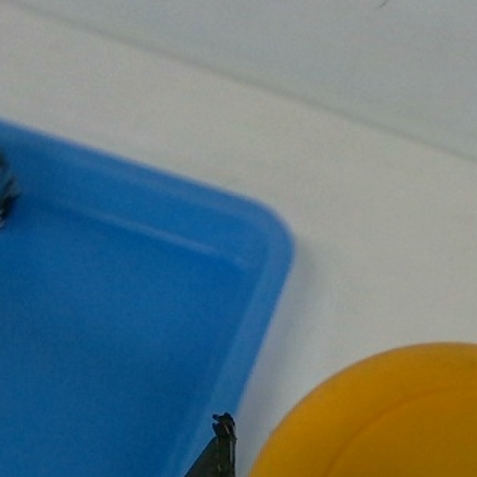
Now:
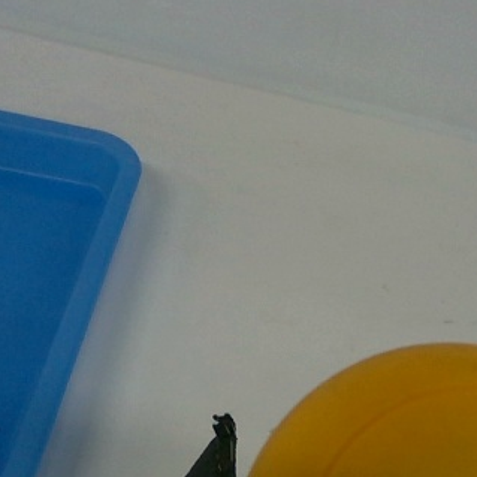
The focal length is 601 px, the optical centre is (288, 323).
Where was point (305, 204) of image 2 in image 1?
[472, 298]
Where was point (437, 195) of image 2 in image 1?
out of view
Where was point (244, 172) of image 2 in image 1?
[404, 251]
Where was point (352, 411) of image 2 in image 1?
moved
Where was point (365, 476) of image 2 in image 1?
moved
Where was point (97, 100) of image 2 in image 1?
[248, 147]
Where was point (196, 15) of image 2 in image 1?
[368, 53]
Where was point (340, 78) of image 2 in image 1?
out of view
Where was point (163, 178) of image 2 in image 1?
[313, 252]
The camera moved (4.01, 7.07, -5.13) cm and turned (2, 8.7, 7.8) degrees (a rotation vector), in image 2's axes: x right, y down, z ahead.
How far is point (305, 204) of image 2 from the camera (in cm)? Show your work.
In image 1: (472, 298)
Lens distortion: small
Corrected for the turn = (472, 298) rotated by (-2, -8.7, -7.8) degrees = (373, 302)
Shift in y = 302 − 204 = 98 px
Pixels from centre = 302 − 323 = -21 px
Depth = (focal length × move down − pixels from centre × move ahead) / shift = (601 × 7.07 − (-21) × (-5.13)) / 98 = (4249.07 − 107.73) / 98 = 4141.34 / 98 = 42.3 cm
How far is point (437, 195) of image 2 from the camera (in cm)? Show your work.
In image 1: out of view, so can't triangulate
Estimated depth ≈ 45.6 cm
